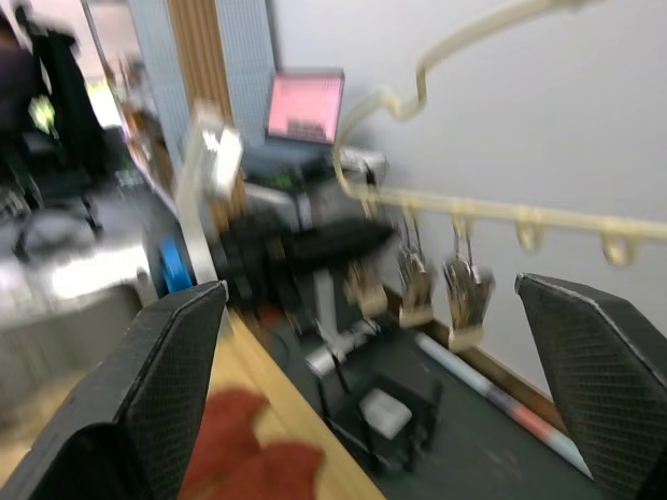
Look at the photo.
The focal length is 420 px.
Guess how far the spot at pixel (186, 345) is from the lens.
3.1 in.
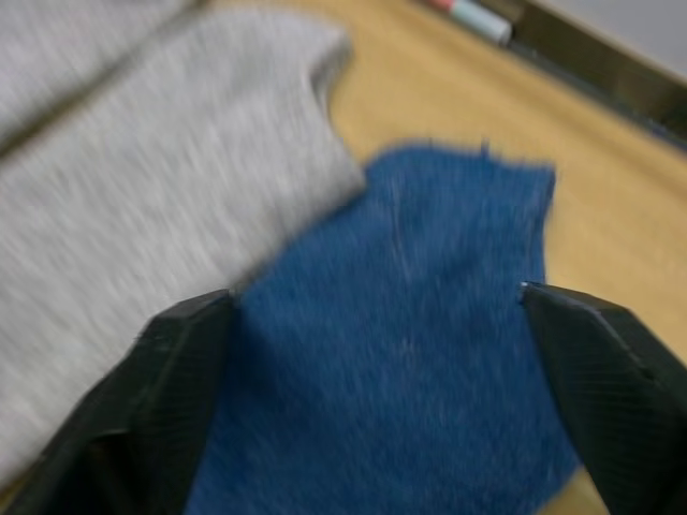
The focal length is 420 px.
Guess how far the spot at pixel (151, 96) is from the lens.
5.2 in.
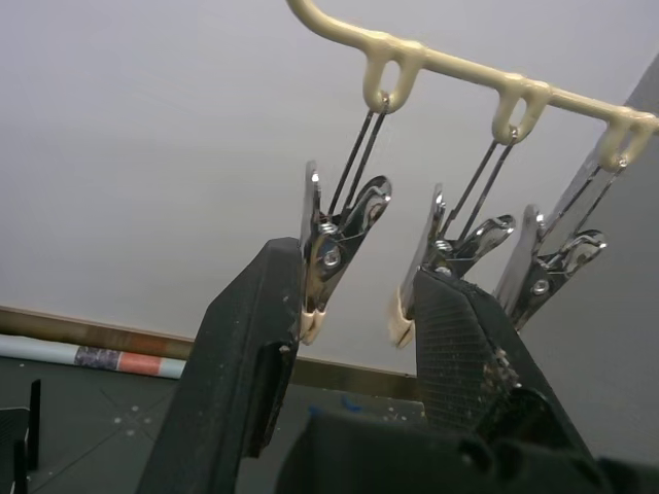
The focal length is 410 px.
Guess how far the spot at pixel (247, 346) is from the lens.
2.4 in.
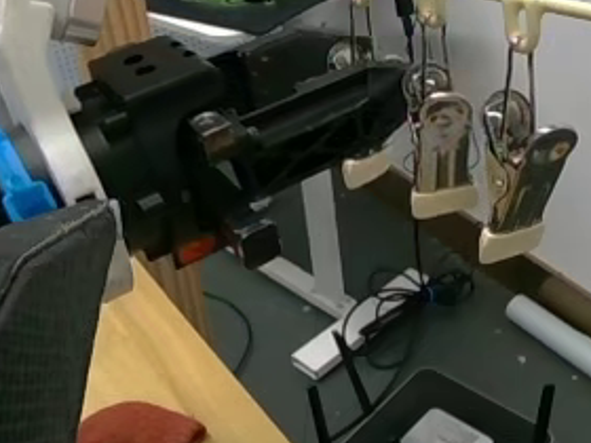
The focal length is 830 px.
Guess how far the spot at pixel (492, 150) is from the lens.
8.7 in.
